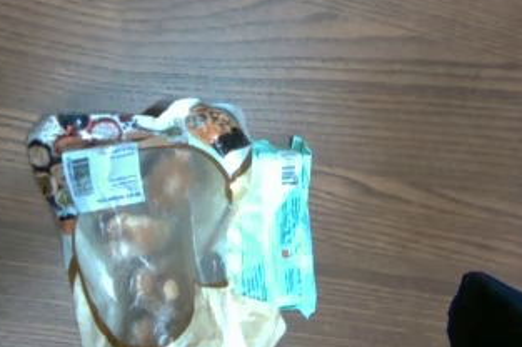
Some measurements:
Estimate the white barcode label at [100, 169]'s real width, not how big it looks in the image.
Answer:
46 millimetres
How far off is the white barcode label at [100, 169] from whoever took this picture?
Answer:
341 millimetres
